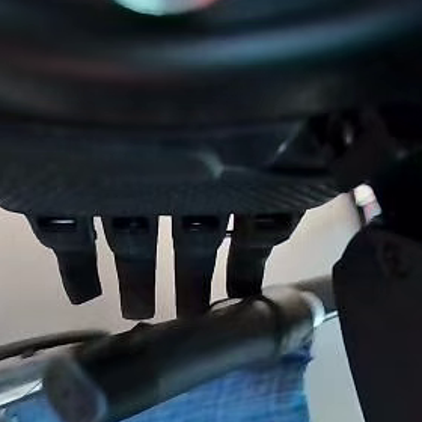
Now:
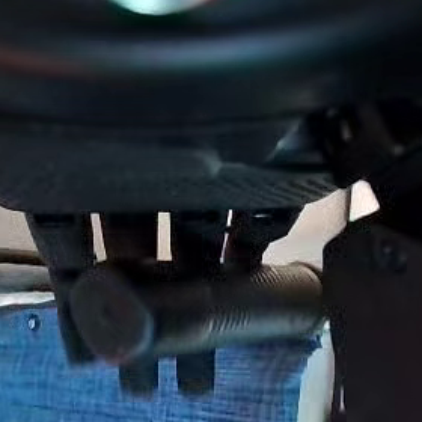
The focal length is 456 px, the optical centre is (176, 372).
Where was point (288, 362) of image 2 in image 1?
[287, 381]
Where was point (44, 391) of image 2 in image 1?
out of view
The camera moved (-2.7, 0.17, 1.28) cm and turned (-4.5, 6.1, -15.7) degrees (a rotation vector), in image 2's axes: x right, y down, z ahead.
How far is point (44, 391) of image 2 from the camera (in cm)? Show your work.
In image 1: out of view, so can't triangulate
Depth ≈ 39.0 cm
